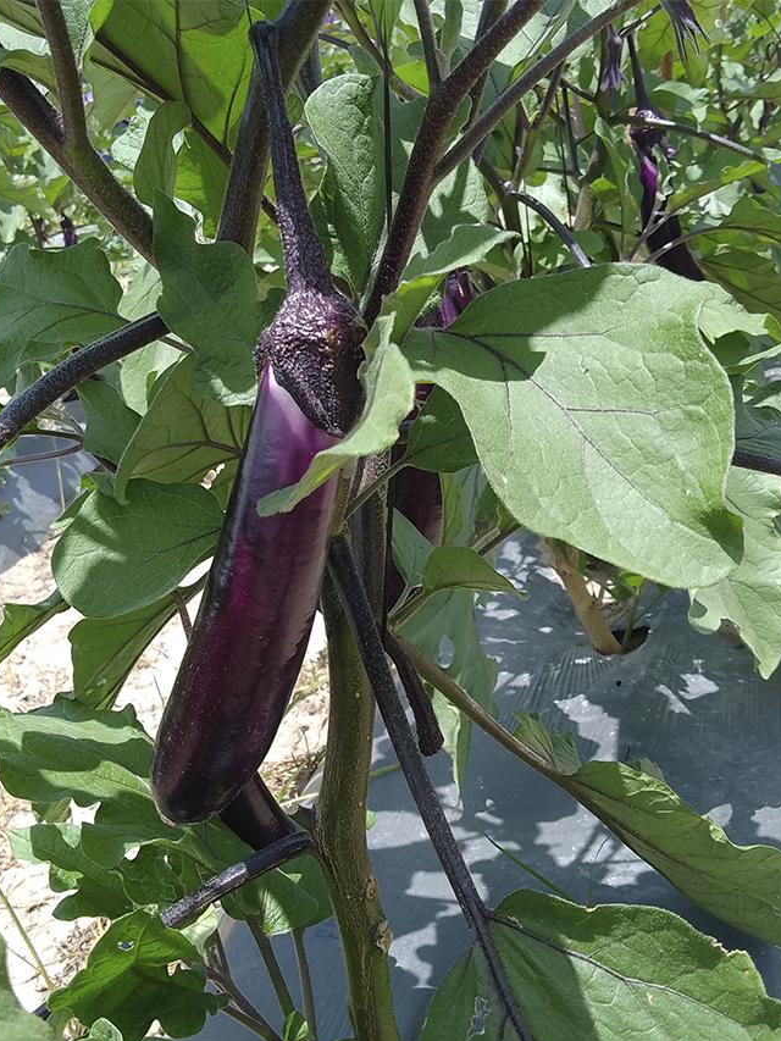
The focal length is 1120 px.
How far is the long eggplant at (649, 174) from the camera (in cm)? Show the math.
Edge pixels: (626, 37), (691, 279)
Real size: about 24.3 cm
Size in pixels = sqrt((691 - 626)^2 + (279 - 37)^2) = 251 px
Distance from the camera = focal length * real size / size in pixels = 1120 * 24.3 / 251 = 108.4 cm
